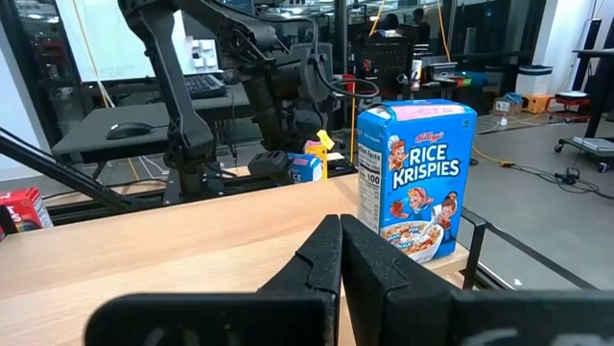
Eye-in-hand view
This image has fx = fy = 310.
Question: The surface at (x=579, y=89) is how far from the camera?
Answer: Looks like 4.39 m.

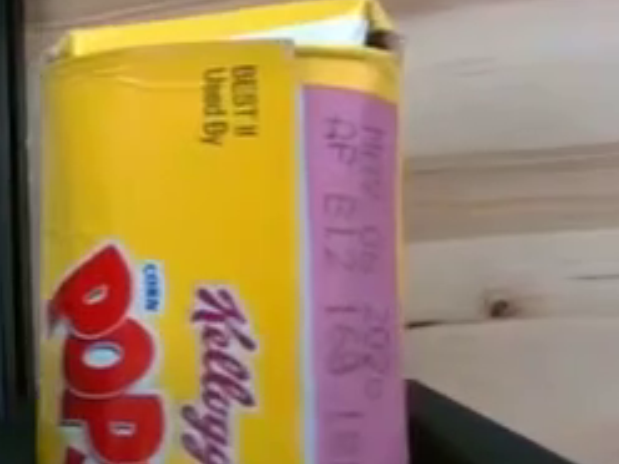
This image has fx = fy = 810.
Question: The surface at (x=103, y=213) is how far from the camera?
Answer: Looks like 0.07 m.

